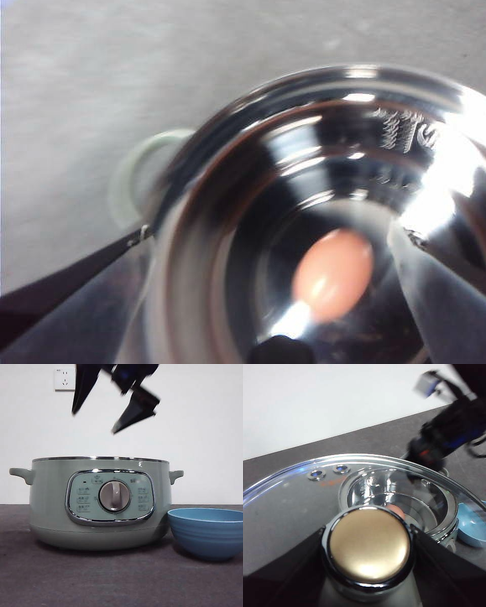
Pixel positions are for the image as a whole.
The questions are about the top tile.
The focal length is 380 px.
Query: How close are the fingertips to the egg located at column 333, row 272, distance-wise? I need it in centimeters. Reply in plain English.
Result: Distance from the fingertips to the egg located at column 333, row 272: 11.1cm.
